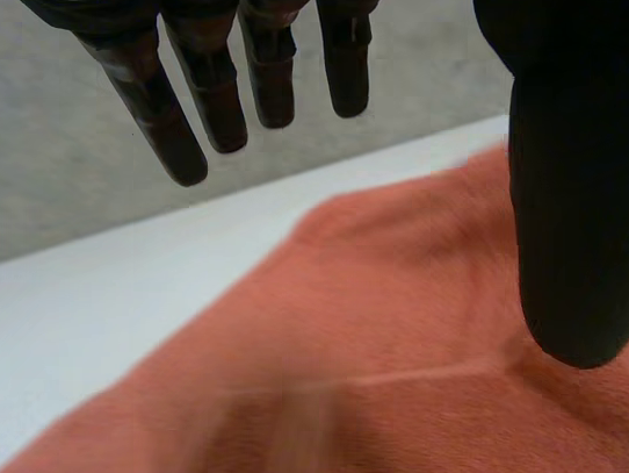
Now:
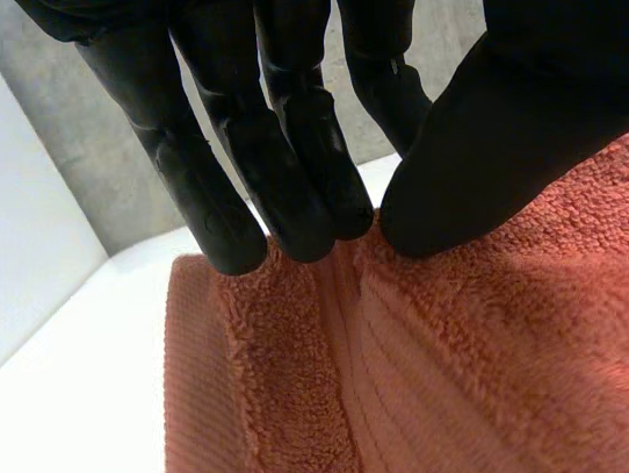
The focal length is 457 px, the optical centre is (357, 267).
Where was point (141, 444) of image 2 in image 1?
out of view
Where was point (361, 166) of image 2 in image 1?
[134, 225]
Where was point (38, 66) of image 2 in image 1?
out of view
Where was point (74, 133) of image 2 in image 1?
out of view
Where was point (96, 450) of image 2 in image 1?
out of view
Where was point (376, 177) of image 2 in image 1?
[145, 240]
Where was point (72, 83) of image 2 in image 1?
out of view
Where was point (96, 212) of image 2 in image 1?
out of view
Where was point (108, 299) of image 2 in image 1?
out of view
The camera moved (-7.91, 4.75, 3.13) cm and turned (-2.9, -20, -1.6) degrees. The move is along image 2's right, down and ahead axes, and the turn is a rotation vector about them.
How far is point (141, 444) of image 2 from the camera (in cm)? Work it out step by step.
Match in image 1: out of view, so can't triangulate
Depth ≈ 23.7 cm
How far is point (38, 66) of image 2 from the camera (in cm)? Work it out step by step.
Match in image 1: out of view, so can't triangulate
Depth ≈ 57.1 cm
